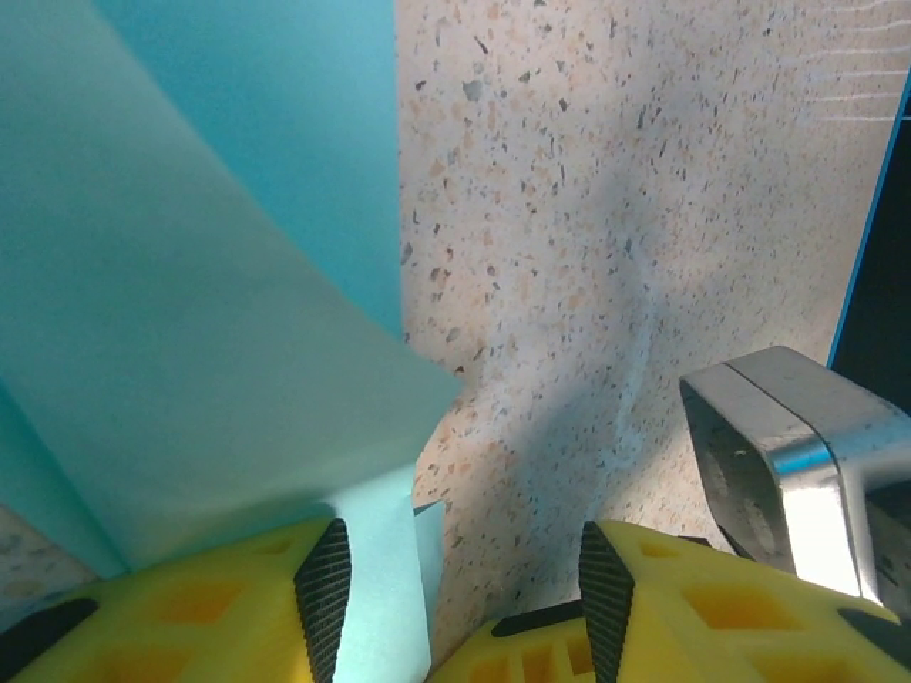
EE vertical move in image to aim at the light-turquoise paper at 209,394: Up
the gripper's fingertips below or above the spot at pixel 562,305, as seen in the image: Below
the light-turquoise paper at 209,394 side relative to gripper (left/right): Left
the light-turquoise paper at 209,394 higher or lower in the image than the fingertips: Higher
